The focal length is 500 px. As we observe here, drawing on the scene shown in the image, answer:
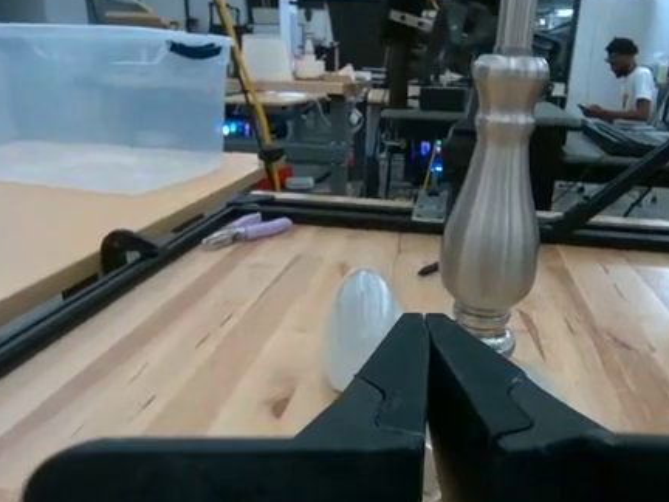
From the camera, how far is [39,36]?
2.417ft

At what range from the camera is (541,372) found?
1.260ft

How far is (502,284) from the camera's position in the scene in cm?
25.7

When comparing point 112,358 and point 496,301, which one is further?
point 112,358

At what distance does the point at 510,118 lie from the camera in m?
0.241

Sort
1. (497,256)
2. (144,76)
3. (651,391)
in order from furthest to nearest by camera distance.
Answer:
1. (144,76)
2. (651,391)
3. (497,256)

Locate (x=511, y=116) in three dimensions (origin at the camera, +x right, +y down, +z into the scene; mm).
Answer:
(88, -66, 241)

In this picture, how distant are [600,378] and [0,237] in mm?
648

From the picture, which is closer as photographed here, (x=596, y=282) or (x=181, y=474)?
(x=181, y=474)

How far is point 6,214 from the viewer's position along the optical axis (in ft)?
2.266

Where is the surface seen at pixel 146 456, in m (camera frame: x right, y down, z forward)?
(-0.013, 0.014, 0.036)

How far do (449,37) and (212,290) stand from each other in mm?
352

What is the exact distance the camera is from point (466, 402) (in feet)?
0.226

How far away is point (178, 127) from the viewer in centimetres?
80.4

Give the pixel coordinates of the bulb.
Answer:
(361, 326)

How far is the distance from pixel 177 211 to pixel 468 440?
66.8cm

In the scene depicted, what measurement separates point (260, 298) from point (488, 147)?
1.062 ft

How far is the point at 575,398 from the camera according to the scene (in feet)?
1.184
